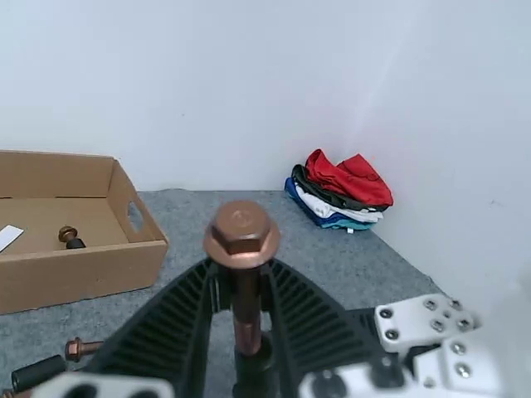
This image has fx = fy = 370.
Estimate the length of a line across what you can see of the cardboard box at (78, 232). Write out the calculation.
Physical size ≈ 16.0 cm
Endpoints: (23, 232), (162, 232)
Size in the image = 162 - 23 = 139 px
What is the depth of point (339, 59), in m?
0.69
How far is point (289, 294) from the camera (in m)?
0.11
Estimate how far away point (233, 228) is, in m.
0.11
